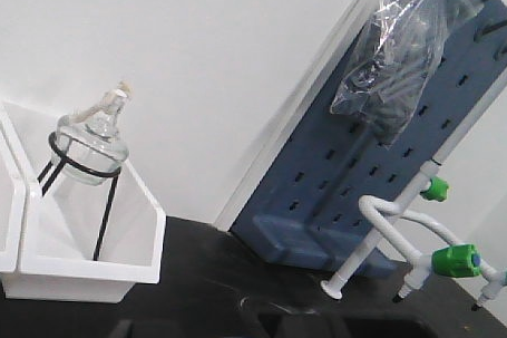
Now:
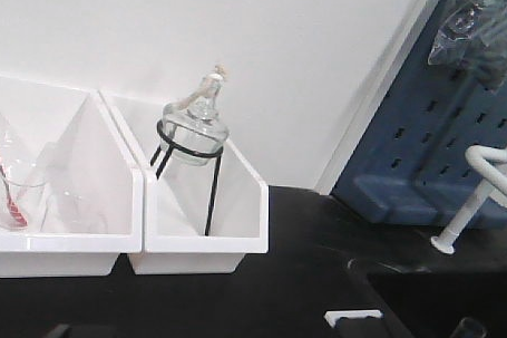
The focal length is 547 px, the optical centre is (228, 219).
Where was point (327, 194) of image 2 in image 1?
[225, 230]
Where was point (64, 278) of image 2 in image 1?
out of view
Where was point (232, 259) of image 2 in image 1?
[119, 288]
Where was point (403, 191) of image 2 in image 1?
[299, 234]
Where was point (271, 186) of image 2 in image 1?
[169, 217]
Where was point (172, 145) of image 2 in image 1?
[64, 159]
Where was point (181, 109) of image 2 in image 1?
[78, 122]
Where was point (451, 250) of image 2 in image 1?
[339, 295]
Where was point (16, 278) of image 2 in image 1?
out of view
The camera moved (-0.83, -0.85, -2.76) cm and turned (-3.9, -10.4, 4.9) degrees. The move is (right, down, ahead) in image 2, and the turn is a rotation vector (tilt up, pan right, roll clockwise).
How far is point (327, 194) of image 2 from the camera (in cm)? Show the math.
Match in image 1: (225, 230)
Lens distortion: small
Without the rotation = (225, 230) rotated by (3.9, 10.4, -4.9) degrees = (325, 188)
Disparity in y = 188 − 194 = -6 px, too small to triangulate
Depth ≈ 96.7 cm
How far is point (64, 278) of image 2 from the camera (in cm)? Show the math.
Match in image 1: out of view, so can't triangulate
Depth ≈ 55.7 cm
